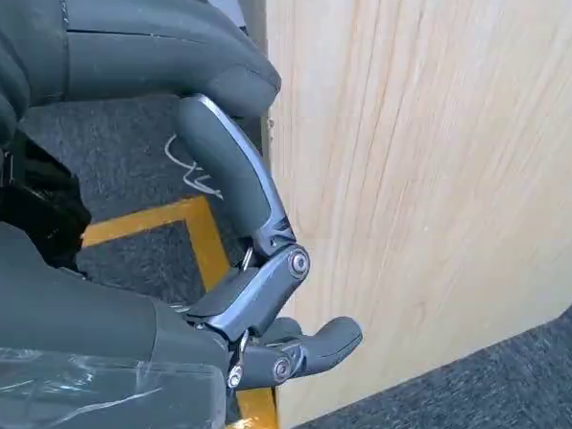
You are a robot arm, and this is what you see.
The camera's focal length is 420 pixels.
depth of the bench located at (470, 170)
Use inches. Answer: Depth: 13.1 in.
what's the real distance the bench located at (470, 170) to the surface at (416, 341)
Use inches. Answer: approx 13.3 in
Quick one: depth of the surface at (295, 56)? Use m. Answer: 0.207 m or so.
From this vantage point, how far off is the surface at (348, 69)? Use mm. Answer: The camera is 225 mm from the surface at (348, 69).
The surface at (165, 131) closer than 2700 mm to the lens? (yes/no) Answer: yes
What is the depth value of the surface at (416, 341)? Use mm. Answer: I'd say 591 mm.
